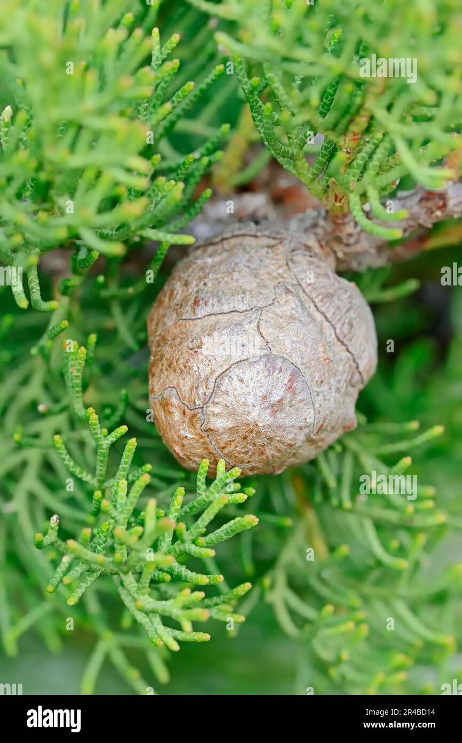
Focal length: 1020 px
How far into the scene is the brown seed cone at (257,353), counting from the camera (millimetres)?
123
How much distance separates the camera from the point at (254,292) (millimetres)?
126
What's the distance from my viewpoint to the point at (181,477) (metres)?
0.137
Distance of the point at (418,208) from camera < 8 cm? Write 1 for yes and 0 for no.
0
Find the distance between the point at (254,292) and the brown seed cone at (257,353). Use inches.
0.3
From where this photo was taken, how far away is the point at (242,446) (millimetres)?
124
